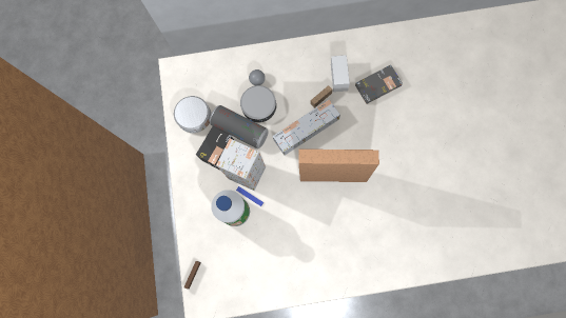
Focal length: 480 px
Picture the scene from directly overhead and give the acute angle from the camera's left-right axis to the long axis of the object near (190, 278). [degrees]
around 67°
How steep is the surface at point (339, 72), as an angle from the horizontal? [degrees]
around 1°
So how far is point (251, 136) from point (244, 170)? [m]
around 0.149 m
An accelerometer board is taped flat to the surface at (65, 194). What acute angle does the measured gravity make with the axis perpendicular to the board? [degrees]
around 90°
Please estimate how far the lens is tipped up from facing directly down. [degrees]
around 13°
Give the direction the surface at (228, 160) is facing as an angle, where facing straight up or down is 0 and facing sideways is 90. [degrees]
around 0°
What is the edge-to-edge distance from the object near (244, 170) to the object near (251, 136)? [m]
around 0.027 m
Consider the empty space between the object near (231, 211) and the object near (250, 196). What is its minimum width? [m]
around 0.008 m
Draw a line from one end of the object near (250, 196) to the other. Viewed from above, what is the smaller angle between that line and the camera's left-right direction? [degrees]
around 33°
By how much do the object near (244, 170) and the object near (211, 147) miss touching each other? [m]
around 0.026 m
